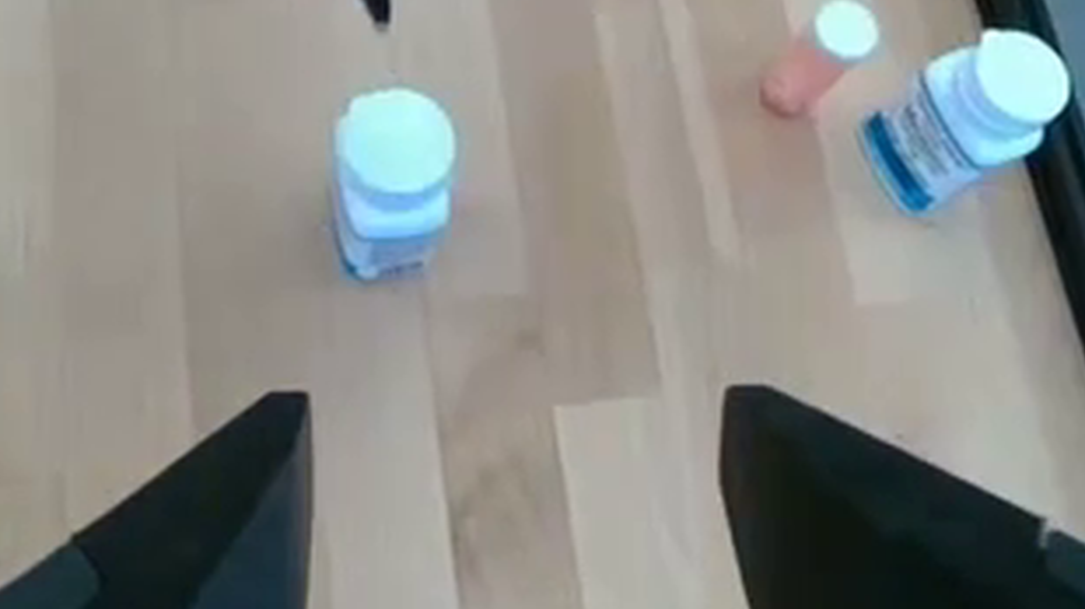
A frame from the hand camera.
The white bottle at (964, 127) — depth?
approx. 0.45 meters
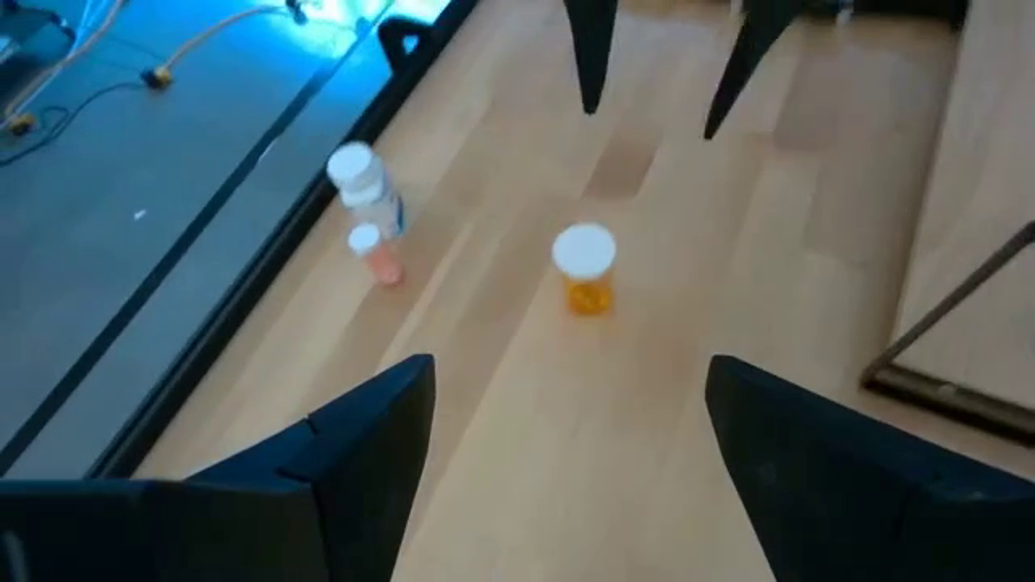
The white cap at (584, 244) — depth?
approx. 0.38 meters
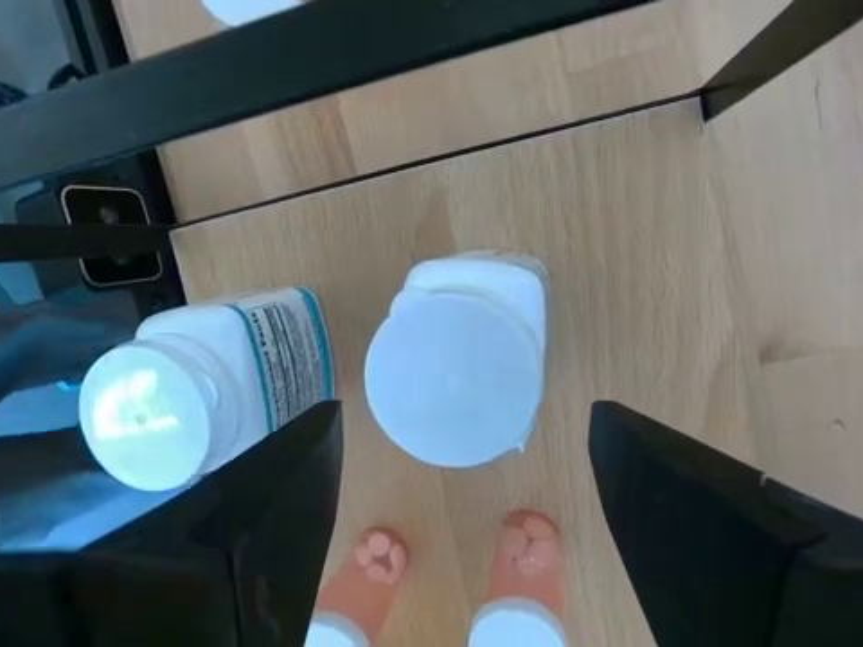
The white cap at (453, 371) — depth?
approx. 0.13 meters
